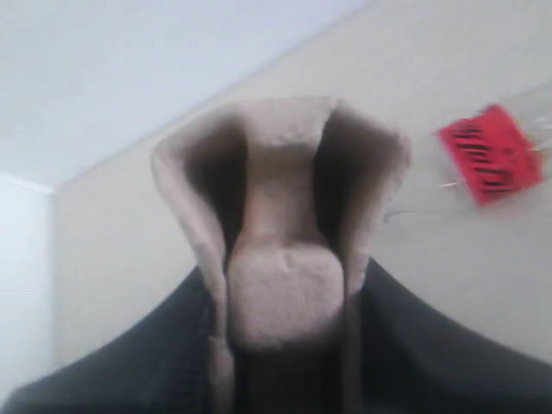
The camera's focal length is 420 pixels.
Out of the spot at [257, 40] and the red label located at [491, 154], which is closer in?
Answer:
the red label located at [491, 154]
